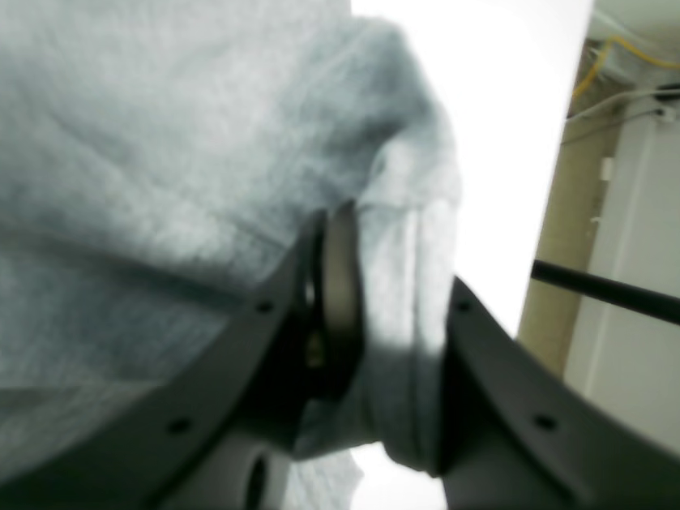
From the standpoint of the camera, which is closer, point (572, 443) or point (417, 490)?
point (572, 443)

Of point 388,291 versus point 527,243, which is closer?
point 388,291

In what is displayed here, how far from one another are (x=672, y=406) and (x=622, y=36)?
1224 millimetres

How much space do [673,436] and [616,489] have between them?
5.915 feet

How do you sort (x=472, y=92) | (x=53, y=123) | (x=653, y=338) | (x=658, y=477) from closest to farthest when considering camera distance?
(x=658, y=477) < (x=53, y=123) < (x=472, y=92) < (x=653, y=338)

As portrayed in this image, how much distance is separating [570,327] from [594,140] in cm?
69.7

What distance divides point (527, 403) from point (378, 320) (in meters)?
0.03

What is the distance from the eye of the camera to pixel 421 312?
83 millimetres

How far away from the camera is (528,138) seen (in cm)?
25.4

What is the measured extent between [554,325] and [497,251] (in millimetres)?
1553

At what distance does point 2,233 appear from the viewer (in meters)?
0.13

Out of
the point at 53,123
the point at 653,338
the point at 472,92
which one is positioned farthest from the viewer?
the point at 653,338

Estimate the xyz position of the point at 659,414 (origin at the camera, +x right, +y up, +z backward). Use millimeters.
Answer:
(1074, -536, -1413)

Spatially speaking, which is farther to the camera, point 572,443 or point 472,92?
point 472,92

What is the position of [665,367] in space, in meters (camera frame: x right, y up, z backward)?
(1.091, -0.377, -1.413)

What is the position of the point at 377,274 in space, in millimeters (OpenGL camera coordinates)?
(7, -4, -86)

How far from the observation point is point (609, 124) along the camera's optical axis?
1.57 metres

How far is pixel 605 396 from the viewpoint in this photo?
154.6 cm

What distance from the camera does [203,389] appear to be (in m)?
0.07

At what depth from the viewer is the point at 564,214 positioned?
1.55 meters

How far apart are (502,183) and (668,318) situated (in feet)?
0.63

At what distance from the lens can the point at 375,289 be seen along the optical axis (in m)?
0.09

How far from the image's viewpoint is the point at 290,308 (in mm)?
86
